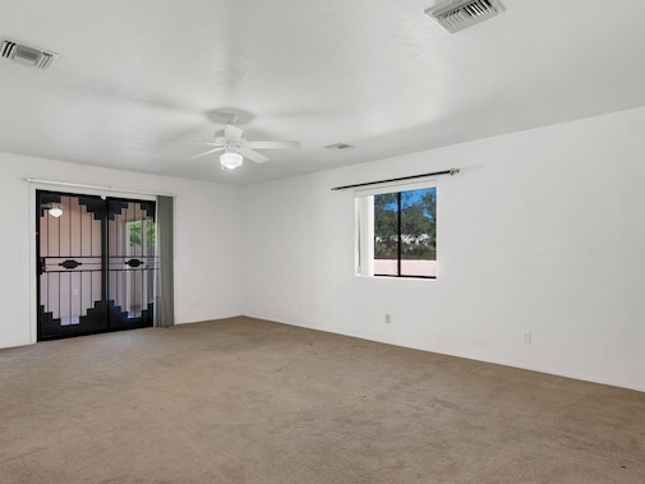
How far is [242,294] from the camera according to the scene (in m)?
7.86

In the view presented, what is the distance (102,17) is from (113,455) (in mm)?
2636

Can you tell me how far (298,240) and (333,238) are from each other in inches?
32.0

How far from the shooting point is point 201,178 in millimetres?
6945

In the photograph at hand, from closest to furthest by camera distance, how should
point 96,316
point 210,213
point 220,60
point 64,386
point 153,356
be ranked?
point 220,60 < point 64,386 < point 153,356 < point 96,316 < point 210,213

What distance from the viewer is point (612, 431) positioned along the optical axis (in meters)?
2.95

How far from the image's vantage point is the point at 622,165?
399 centimetres

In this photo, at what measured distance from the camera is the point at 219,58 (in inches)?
105

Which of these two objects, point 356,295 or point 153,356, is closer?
point 153,356

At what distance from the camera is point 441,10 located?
225 cm

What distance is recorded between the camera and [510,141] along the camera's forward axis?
4.63 meters

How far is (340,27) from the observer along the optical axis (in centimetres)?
237

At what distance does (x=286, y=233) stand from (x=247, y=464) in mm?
4938

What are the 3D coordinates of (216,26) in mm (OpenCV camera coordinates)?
(-627, -1261, 2301)

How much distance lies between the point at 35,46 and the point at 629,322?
536 cm

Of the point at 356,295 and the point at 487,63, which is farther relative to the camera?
the point at 356,295

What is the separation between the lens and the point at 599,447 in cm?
270

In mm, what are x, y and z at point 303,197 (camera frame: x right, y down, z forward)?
(-351, -763, 6782)

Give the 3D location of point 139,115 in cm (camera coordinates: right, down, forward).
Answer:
(-176, -121, 370)

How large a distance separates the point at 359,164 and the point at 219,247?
3219 mm

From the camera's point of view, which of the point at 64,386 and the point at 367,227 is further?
the point at 367,227

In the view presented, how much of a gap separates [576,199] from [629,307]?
113 centimetres

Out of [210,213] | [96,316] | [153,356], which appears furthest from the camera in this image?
[210,213]
